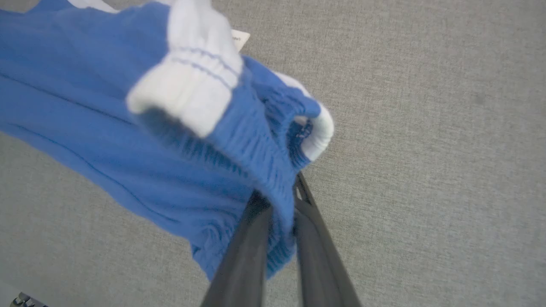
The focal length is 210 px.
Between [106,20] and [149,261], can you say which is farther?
[149,261]

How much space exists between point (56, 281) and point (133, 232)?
4.02 inches

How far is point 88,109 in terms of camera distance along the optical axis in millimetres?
117

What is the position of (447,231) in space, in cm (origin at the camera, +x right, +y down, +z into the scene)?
(11.5, 5.2, 13.6)

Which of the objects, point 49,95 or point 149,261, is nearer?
point 49,95

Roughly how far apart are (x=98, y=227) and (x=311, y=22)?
246mm

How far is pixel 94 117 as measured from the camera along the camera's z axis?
115 millimetres

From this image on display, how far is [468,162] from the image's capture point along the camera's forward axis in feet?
0.456

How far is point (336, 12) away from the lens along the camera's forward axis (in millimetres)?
168

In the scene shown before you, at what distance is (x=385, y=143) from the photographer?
0.481 feet

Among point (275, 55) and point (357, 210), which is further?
point (275, 55)

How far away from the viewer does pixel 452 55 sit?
151mm

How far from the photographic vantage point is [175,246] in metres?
0.164

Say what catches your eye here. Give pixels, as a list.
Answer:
- gathered waistband (256, 145)

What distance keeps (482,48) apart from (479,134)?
6.7 centimetres

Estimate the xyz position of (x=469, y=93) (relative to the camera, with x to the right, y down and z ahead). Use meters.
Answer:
(0.140, -0.042, 0.145)

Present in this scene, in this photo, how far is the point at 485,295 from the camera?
13.0cm

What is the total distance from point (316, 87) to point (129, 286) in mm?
218
